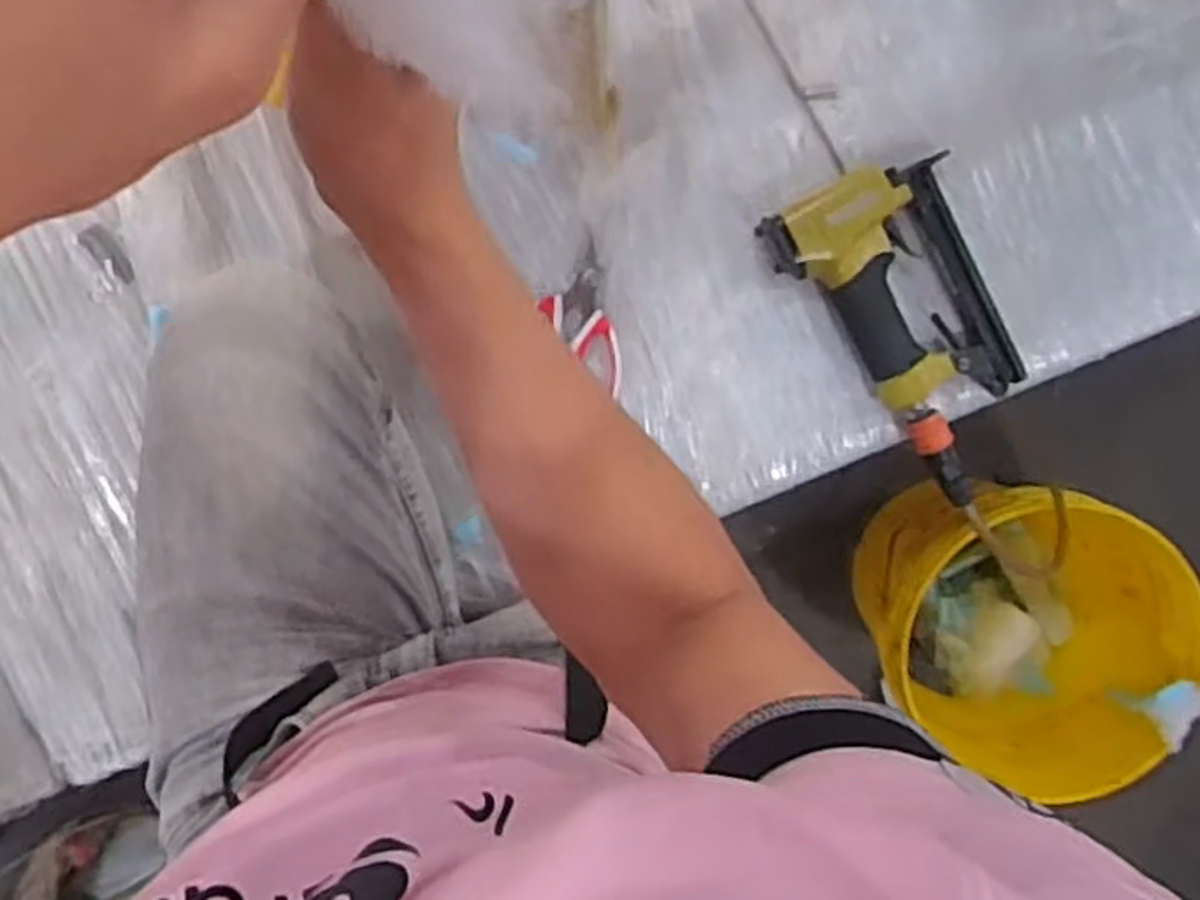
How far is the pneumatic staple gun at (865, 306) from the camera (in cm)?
77.9
